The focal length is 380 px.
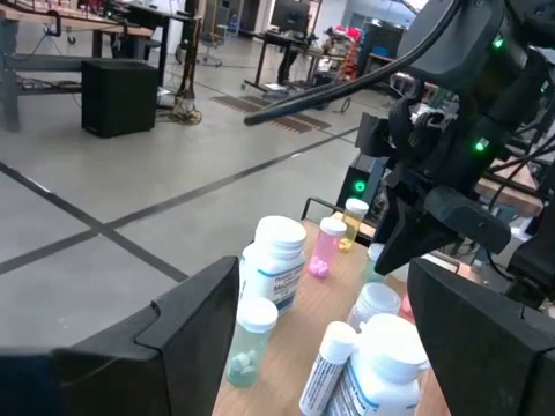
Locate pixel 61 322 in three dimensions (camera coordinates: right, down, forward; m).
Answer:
(-0.824, 0.441, 1.463)

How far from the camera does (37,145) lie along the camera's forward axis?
2.724m

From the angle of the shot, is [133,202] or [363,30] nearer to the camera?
[133,202]

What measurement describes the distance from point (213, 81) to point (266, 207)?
3.403 metres

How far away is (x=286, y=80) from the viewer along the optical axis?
5.591m

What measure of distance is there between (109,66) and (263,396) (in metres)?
3.242

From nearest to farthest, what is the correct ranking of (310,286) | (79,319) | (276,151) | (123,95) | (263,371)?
(263,371) < (310,286) < (79,319) < (123,95) < (276,151)

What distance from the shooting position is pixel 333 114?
5.623 meters

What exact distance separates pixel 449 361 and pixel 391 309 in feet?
0.708

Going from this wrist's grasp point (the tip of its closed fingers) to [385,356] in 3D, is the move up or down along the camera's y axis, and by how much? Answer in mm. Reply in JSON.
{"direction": "down", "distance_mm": 64}

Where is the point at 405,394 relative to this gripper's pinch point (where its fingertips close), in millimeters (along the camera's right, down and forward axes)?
(57, 87, 101)

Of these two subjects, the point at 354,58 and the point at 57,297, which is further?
the point at 354,58

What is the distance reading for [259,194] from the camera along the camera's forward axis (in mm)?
2859

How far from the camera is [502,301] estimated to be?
75 millimetres

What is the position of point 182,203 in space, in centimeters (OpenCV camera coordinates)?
(-61.7, -2.6, 247.3)

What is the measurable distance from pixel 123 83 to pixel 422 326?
133.20 inches

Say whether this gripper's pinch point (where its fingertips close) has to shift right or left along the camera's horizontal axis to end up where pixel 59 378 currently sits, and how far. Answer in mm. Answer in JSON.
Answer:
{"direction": "left", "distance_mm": 37}

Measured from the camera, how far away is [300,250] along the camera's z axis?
302 mm

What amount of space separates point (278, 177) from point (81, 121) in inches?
66.42

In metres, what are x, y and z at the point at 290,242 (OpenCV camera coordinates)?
(0.011, 0.027, 0.292)

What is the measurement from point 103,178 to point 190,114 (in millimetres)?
1631

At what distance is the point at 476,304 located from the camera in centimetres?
7.3

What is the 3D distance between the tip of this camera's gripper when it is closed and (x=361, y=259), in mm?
355

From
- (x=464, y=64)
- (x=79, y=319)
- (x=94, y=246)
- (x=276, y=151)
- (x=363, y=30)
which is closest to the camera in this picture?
(x=464, y=64)

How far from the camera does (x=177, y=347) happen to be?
6.3 cm

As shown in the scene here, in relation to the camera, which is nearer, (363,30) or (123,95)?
(123,95)

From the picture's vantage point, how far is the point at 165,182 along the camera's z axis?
8.821ft
